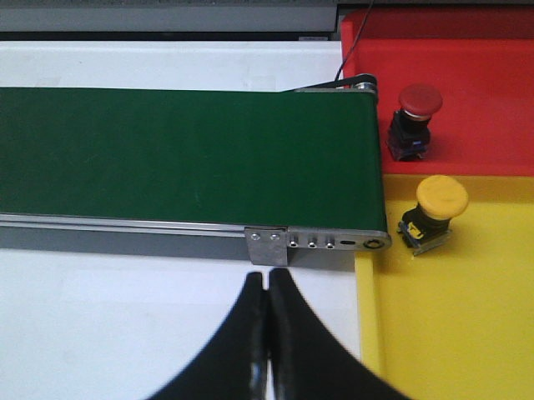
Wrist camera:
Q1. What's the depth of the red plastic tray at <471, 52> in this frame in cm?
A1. 51.7 cm

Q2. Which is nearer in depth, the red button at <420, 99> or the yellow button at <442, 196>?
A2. the yellow button

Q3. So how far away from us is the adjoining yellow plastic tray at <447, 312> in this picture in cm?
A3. 34.3 cm

